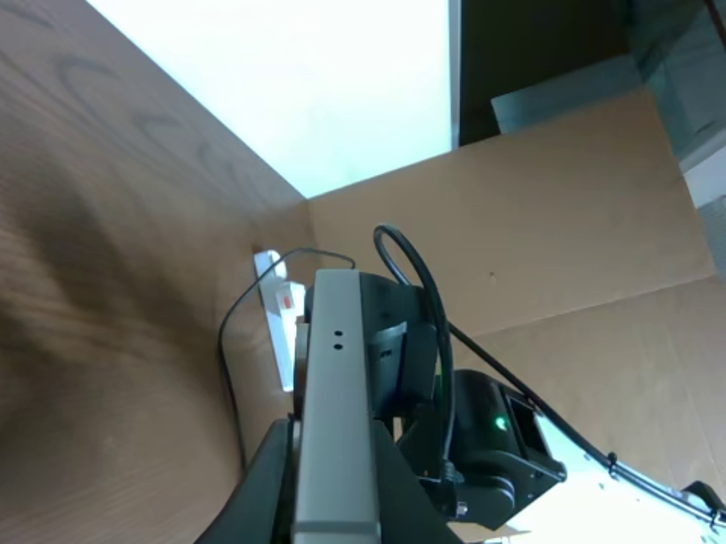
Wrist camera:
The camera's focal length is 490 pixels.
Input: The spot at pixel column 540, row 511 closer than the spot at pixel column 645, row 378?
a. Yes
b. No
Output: a
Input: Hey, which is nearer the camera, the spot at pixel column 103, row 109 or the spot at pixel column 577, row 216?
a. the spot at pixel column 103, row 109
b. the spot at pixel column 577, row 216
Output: a
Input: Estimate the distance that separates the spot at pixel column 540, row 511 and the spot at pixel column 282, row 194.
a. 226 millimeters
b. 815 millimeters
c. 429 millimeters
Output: b
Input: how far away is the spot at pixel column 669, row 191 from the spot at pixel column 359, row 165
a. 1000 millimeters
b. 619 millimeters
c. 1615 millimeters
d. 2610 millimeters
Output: b
